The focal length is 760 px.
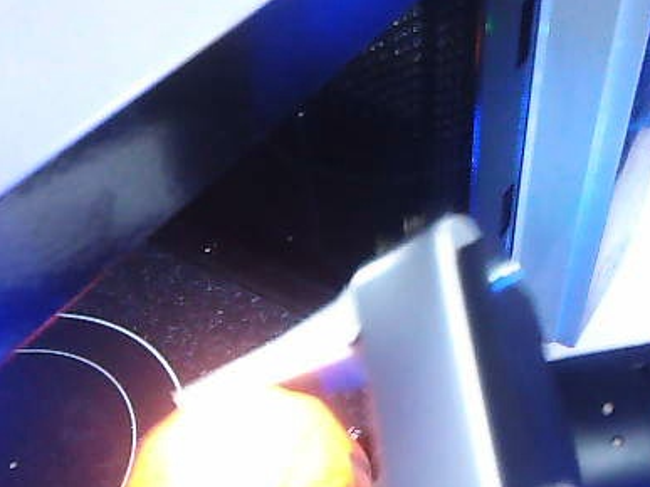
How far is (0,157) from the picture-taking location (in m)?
0.103

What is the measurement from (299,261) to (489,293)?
8.47 inches

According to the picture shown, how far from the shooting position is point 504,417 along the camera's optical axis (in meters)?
0.129

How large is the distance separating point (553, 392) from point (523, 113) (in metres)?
0.131

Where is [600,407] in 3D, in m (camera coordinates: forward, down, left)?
(0.195, 0.044, -0.073)

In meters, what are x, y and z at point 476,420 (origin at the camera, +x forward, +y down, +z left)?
(0.127, 0.030, -0.026)

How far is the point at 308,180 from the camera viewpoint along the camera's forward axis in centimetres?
31.0

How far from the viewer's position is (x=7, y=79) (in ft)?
0.377

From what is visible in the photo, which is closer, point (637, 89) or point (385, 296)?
point (385, 296)

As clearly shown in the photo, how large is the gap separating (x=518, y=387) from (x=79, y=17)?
94 millimetres

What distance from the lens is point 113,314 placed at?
35.8cm

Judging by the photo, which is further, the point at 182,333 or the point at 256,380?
the point at 182,333

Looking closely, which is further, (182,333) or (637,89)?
(182,333)

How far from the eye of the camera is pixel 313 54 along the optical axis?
0.452 feet

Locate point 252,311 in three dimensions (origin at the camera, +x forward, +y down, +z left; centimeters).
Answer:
(35.1, 3.1, 3.3)

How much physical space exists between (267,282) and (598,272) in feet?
0.495

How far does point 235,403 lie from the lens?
8.60 inches

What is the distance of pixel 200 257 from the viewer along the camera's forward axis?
1.236 feet

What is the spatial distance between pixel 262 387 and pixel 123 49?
5.05 inches

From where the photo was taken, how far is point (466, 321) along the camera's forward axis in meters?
0.134

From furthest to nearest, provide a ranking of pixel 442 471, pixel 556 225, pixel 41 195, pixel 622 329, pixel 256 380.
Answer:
pixel 622 329 → pixel 556 225 → pixel 256 380 → pixel 442 471 → pixel 41 195

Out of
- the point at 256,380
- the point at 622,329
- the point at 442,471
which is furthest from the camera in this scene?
the point at 622,329

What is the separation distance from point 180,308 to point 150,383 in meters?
0.041
